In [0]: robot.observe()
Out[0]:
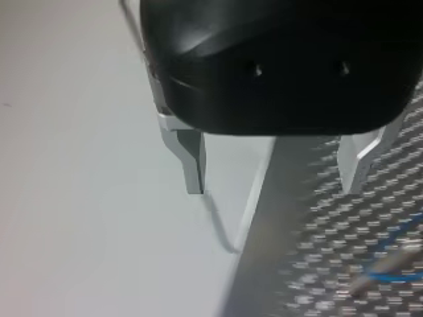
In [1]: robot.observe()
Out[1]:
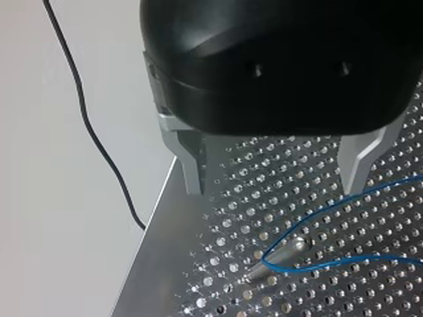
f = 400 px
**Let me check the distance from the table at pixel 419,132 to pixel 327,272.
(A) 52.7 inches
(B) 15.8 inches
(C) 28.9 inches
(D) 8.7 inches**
D

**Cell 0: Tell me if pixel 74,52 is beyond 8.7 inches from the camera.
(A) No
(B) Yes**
B

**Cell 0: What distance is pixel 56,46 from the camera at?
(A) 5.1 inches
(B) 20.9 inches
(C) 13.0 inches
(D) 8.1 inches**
B

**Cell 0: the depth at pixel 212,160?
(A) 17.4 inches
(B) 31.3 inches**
A

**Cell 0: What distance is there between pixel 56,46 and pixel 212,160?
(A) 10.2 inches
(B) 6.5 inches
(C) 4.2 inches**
A

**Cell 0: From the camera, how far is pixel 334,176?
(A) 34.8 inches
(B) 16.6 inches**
B

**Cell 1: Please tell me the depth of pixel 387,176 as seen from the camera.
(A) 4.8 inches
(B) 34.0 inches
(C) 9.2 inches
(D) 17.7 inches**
D

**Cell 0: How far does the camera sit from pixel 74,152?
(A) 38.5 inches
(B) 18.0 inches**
B

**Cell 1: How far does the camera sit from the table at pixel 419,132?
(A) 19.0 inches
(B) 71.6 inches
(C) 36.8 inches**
A

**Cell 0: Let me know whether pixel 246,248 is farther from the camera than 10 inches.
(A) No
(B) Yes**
B

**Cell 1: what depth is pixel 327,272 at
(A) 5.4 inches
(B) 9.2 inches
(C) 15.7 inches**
C

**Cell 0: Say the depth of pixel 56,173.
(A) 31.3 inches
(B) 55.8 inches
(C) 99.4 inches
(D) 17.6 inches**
D

